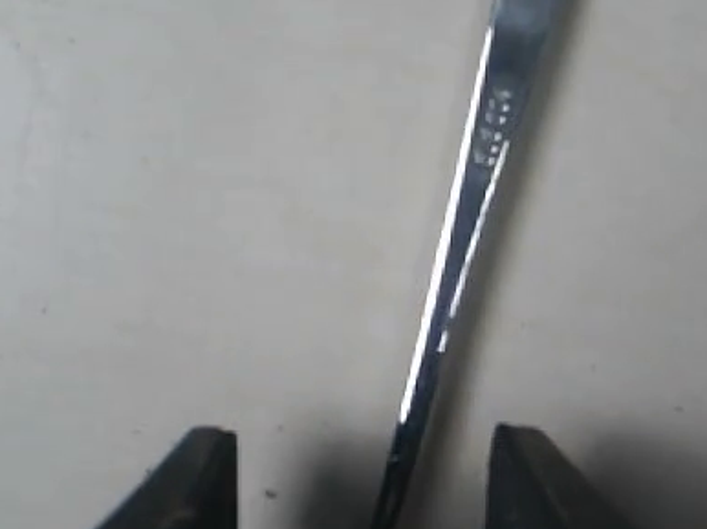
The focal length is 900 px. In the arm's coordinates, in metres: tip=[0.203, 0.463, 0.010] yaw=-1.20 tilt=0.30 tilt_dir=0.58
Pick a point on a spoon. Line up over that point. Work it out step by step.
Spoon: at (473, 207)
Spot straight below the gripper: (372, 449)
Offset right in the picture: about 0.015 m
Offset up in the picture: about 0.038 m
Picture right, in the arm's axes = (cos(yaw), sin(yaw)) = (cos(-1.20), sin(-1.20)) = (0.362, -0.932)
Picture up, in the arm's axes = (-sin(yaw), cos(yaw)) = (0.932, 0.362)
Move = offset right * picture right + offset up * picture up = 0.015 * (0.362, -0.932) + 0.038 * (0.932, 0.362) = (0.041, 0.000) m
Goal = tip + move = (0.203, 0.463) + (0.041, 0.000) = (0.244, 0.463) m
Distance to move = sqrt(0.041^2 + 0.000^2) = 0.041 m
Lined up to begin with (within 0.02 m)? 0.041 >= 0.02, so no
